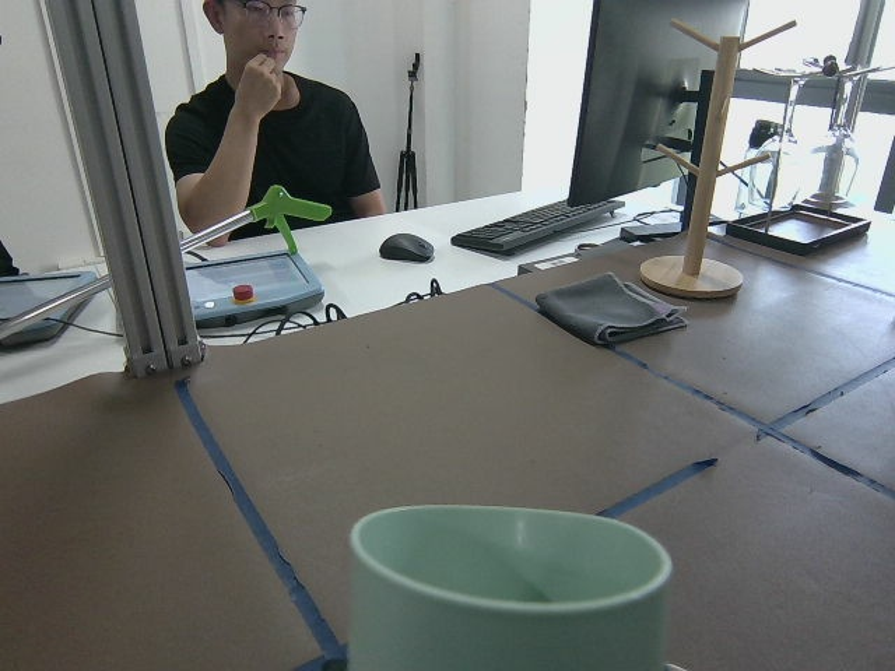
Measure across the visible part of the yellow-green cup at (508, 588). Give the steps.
Real size ≈ 6.7 cm
Edges: (351, 588), (666, 588)
Size in pixels = 666 − 351 = 315 px
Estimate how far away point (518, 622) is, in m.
0.12
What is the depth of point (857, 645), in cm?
35.7
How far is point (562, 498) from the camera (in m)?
0.47
